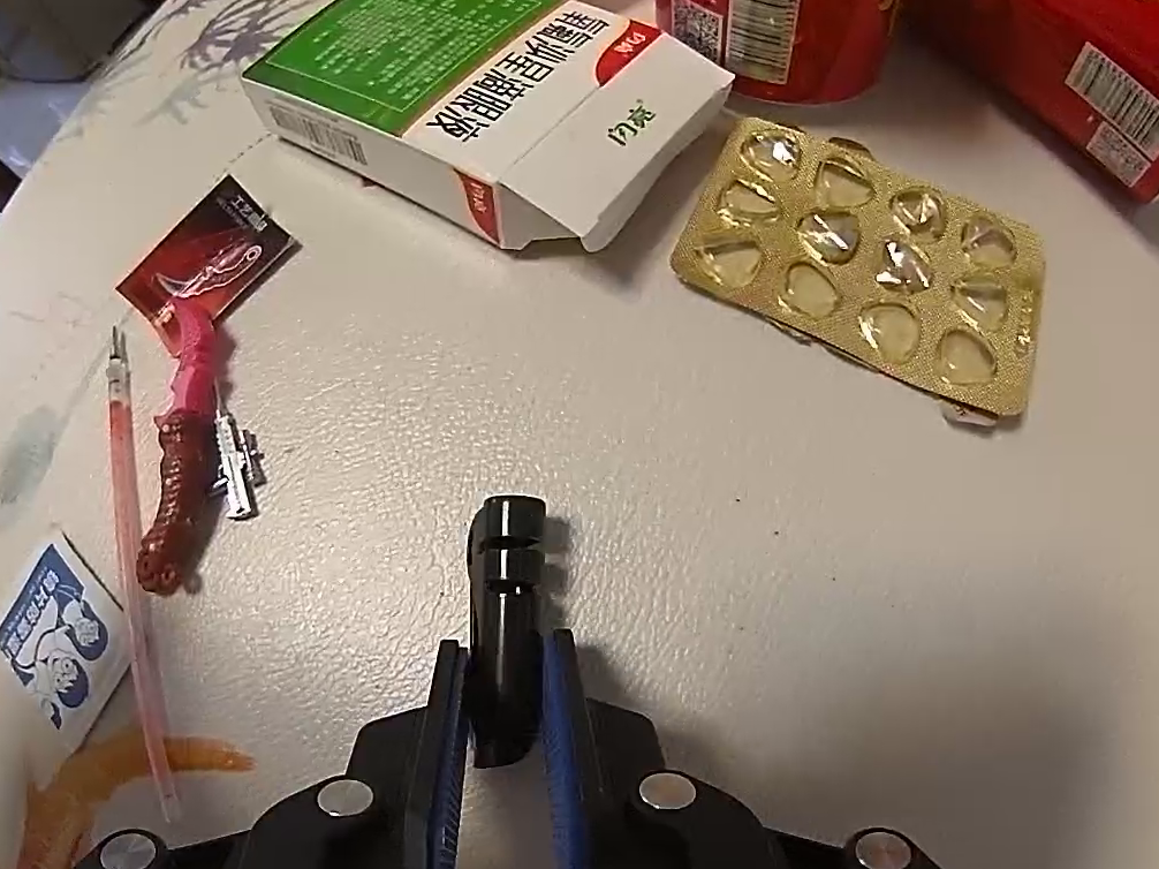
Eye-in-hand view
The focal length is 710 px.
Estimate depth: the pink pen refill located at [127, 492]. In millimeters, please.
157 millimeters
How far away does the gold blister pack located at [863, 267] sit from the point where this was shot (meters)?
0.138 meters
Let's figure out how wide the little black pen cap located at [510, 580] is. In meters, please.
0.013 meters
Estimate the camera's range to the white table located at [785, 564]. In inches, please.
5.0 inches
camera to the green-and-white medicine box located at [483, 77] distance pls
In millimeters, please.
142 millimeters
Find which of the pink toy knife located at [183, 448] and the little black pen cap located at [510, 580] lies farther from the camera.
the pink toy knife
